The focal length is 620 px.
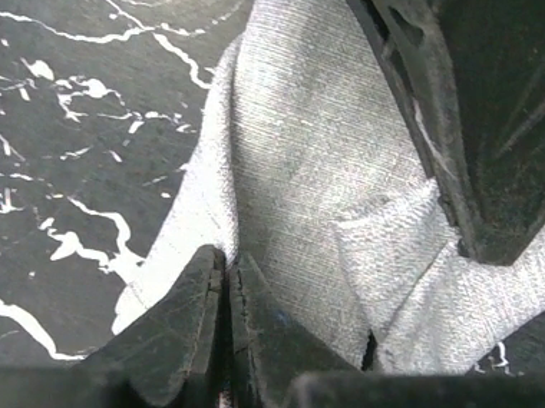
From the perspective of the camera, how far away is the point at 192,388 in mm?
74

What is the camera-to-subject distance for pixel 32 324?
227 millimetres

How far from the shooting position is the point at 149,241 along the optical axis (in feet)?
0.686

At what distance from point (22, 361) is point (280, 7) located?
16.2 cm

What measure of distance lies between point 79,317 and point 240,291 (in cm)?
12.5

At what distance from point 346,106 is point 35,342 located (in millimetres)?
146

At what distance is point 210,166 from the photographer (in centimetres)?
17.5

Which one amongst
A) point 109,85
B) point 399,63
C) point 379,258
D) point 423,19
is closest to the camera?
point 423,19

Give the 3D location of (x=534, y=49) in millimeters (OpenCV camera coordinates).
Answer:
(49, -29, 119)

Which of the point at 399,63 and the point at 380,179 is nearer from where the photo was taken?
the point at 399,63

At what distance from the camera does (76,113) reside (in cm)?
20.8

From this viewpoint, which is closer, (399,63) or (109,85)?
(399,63)

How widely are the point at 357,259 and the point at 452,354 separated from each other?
4.0 centimetres

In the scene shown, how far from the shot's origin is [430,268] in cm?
16.7

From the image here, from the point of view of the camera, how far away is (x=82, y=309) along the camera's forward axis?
22.1 cm

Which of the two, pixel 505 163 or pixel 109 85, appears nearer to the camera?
pixel 505 163

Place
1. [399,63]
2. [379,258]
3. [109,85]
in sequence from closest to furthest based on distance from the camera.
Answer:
[399,63]
[379,258]
[109,85]

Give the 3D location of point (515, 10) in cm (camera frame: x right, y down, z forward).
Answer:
(4.3, -3.5, 11.3)

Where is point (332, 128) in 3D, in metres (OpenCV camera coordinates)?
(0.016, -0.021, 0.172)

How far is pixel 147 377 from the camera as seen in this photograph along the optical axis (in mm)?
76

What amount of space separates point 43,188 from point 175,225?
0.186 ft

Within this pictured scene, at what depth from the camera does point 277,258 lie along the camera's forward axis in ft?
0.581
